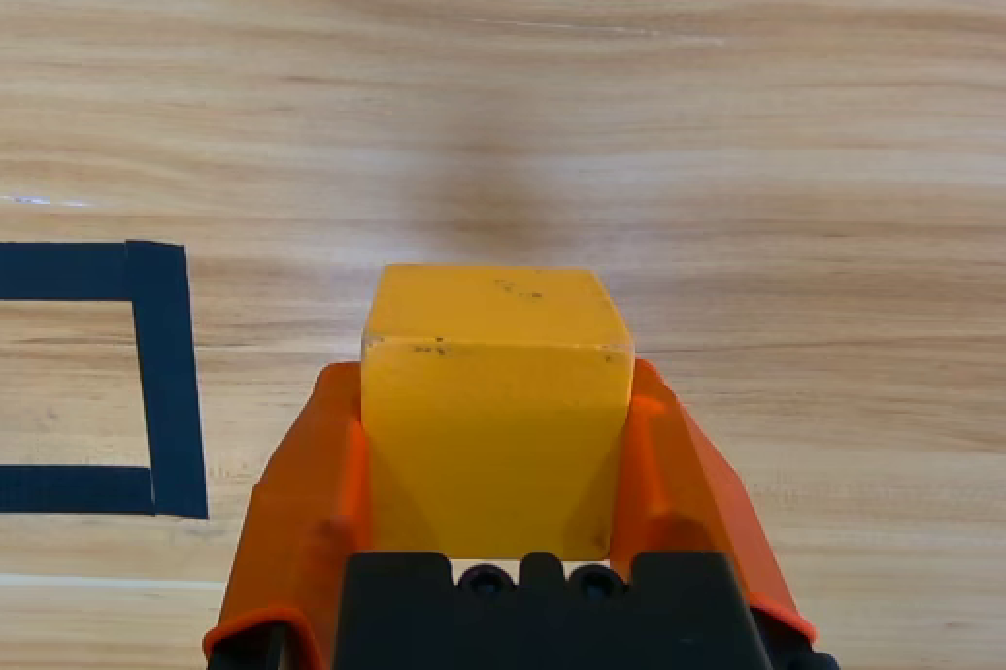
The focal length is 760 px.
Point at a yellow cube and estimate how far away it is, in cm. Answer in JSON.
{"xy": [496, 366], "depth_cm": 11.5}
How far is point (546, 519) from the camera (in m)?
0.12
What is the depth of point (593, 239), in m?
0.24
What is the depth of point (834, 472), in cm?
26.9
